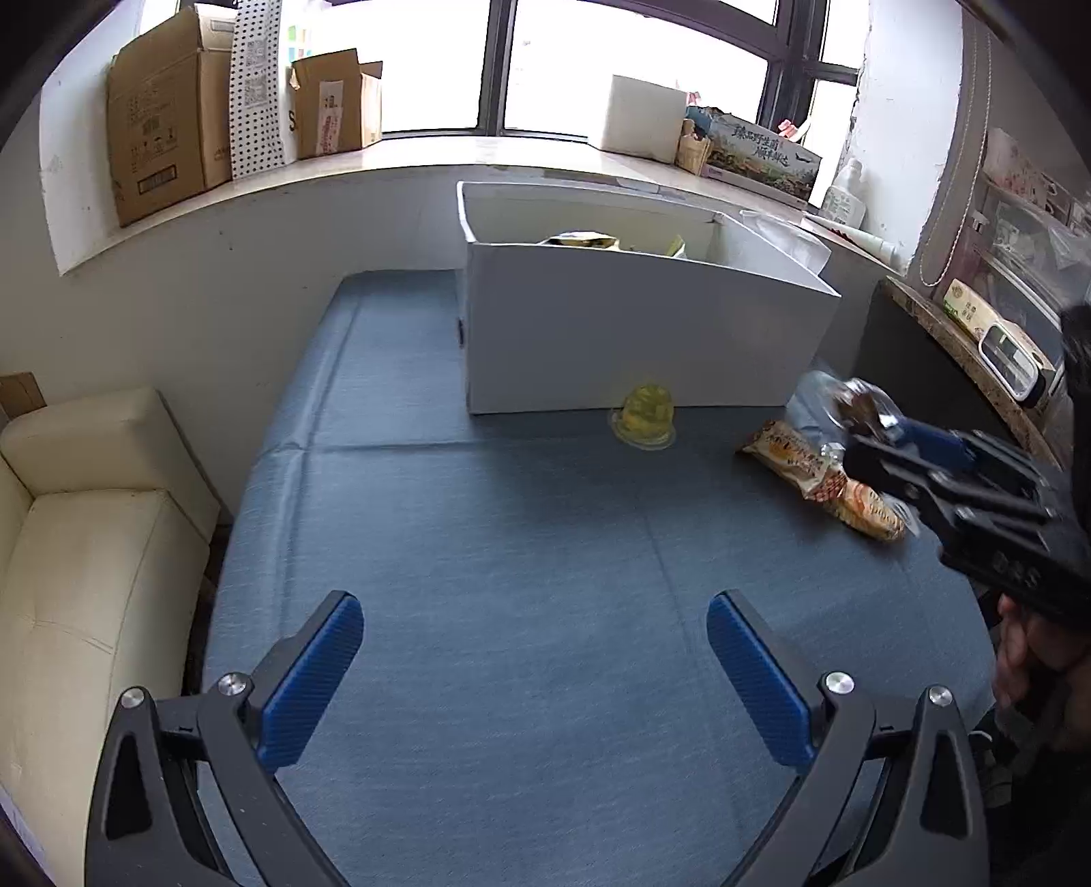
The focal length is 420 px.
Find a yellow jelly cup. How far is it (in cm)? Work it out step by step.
Position in the image: (644, 417)
Edge pixels: (641, 386), (643, 450)
Span in pixels = √((643 − 641)² + (450 − 386)²) = 64 px
Real span ≈ 4.4 cm
Depth = focal length × real span / span in pixels = 420 × 4.4 / 64 = 28.9 cm
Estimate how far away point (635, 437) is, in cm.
28.1
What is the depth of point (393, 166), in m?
0.349
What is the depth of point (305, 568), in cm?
19.3
